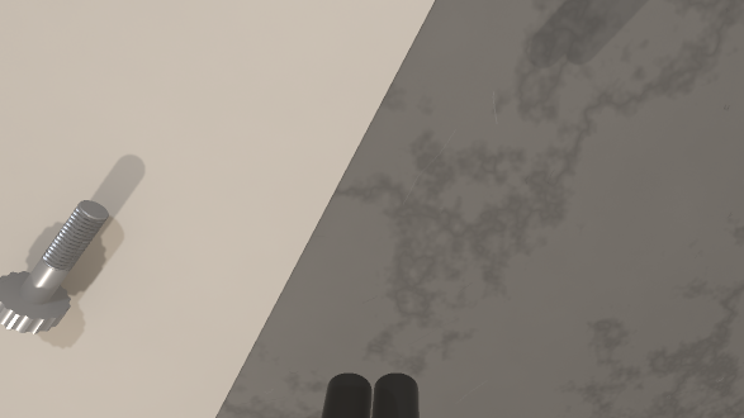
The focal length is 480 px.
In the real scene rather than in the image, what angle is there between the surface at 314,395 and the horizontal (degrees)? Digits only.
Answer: 0
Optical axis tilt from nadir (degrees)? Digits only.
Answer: 20
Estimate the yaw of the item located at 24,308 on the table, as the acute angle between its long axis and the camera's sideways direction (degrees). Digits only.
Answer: 50
